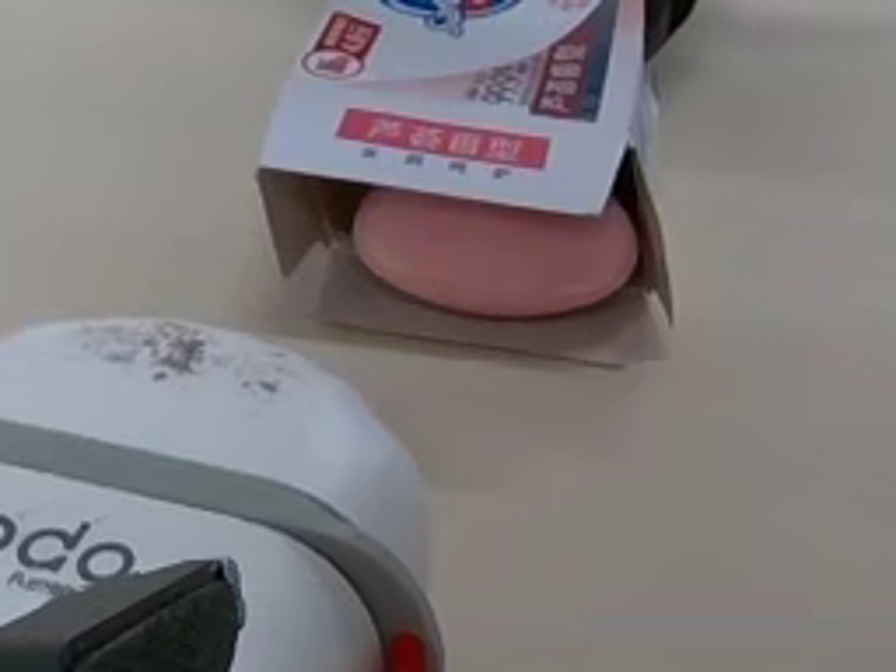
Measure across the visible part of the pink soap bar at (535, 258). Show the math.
True size ~ 4.7 cm
Opposite edges: (357, 247), (632, 265)
Apparent size = sqrt((632 - 357)**2 + (265 - 247)**2) = 276 px
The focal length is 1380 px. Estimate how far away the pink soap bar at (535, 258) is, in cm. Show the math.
Distance = focal length * true size / apparent size = 1380 * 4.7 / 276 = 23.5 cm
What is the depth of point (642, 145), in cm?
24.4
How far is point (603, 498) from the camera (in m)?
0.203
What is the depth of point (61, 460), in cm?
15.0
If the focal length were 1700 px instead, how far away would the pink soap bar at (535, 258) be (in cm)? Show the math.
Distance = focal length * true size / apparent size = 1700 * 4.7 / 276 = 28.9 cm
